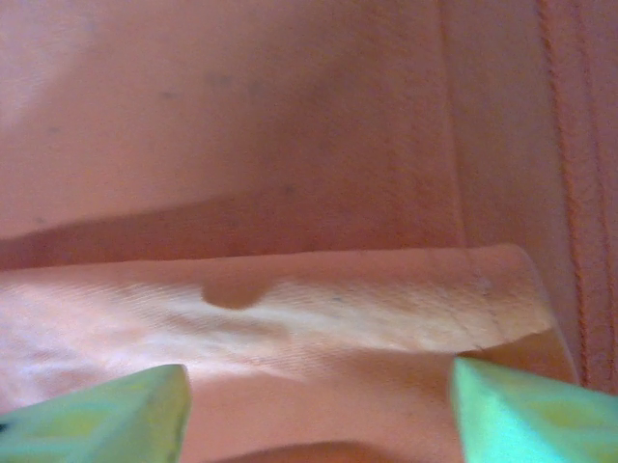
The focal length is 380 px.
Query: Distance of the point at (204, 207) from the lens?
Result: It's about 4.3 in away.
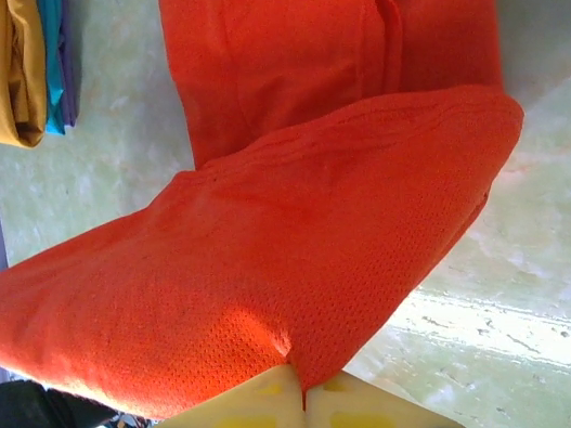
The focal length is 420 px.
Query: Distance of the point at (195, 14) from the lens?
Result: It's about 11.8 in away.
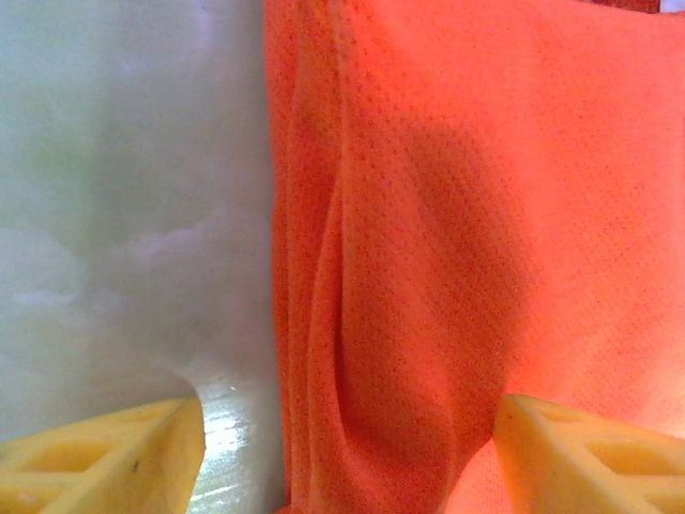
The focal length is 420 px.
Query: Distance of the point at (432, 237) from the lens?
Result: It's about 3.2 in away.
